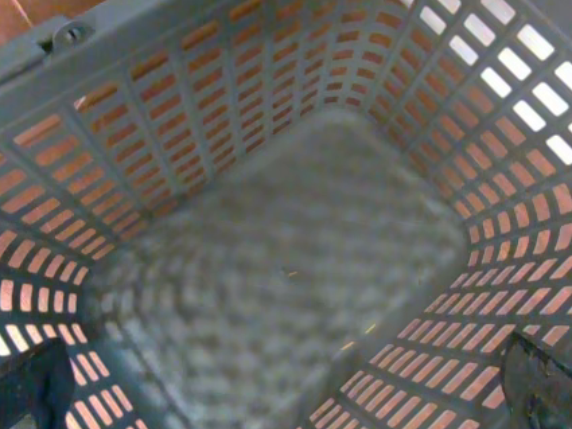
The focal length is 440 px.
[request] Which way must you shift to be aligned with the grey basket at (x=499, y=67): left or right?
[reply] right
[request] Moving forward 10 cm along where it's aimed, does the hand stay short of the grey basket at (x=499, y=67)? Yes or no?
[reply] yes
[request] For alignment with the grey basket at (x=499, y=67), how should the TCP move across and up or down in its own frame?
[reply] right 15.1 cm / up 2.4 cm
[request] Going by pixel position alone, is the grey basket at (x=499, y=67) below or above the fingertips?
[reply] above
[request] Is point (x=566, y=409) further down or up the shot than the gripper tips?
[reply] down
